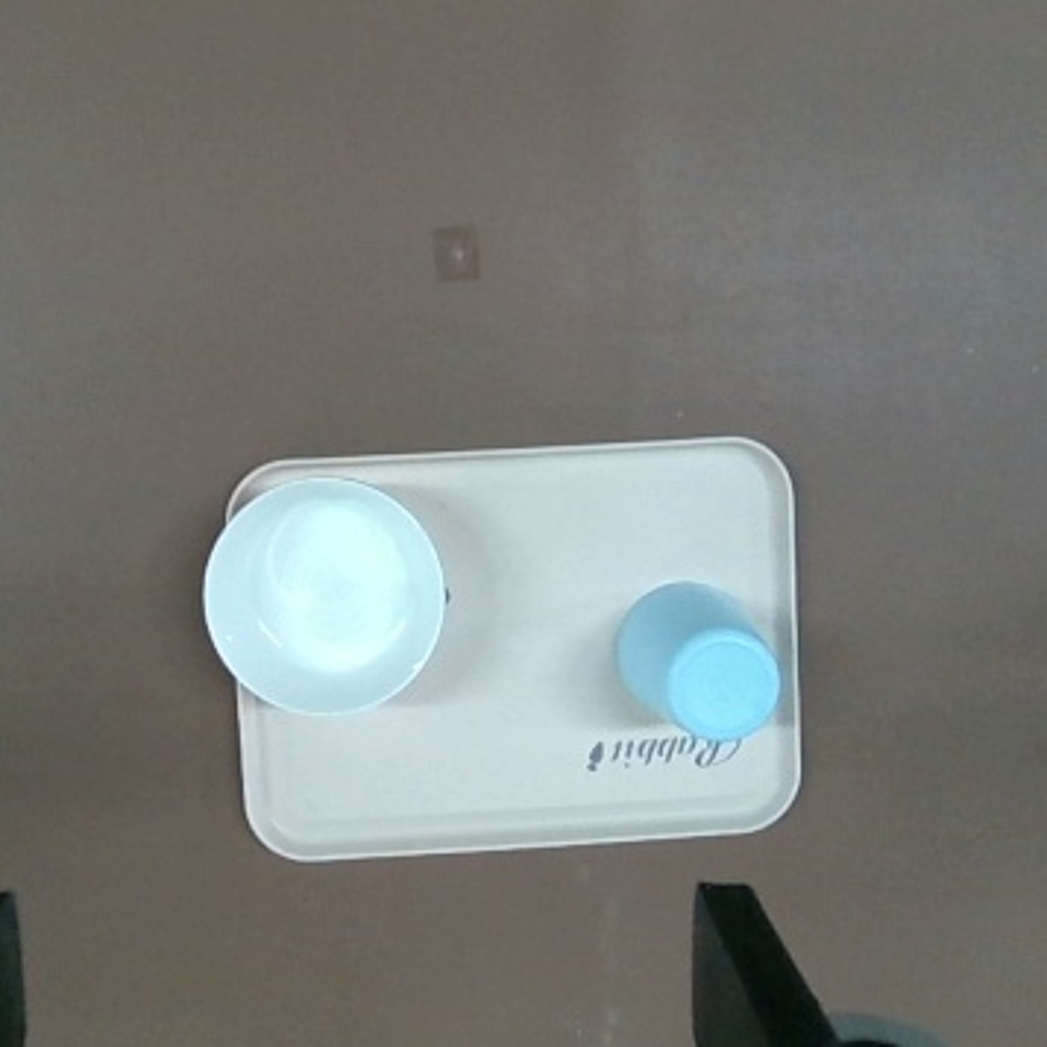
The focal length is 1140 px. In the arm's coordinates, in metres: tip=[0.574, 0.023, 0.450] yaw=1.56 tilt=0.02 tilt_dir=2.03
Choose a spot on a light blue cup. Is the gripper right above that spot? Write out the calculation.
Light blue cup: at (696, 664)
Spot straight below the gripper: (402, 536)
Error right in the picture ≈ 0.140 m
Error up in the picture ≈ -0.057 m
Picture right, in the arm's axes = (cos(yaw), sin(yaw)) = (cos(1.56), sin(1.56)) = (0.011, 1.000)
Picture up, in the arm's axes = (-sin(yaw), cos(yaw)) = (-1.000, 0.011)
Move = error right × picture right + error up × picture up = 0.140 × (0.011, 1.000) + (-0.057) × (-1.000, 0.011) = (0.059, 0.139) m
Target = tip + move = (0.574, 0.023) + (0.059, 0.139) = (0.633, 0.162) m
Length of the move = √(0.059² + 0.139²) = 0.151 m
Lined up (within 0.02 m)? 0.151 ≥ 0.02, so no
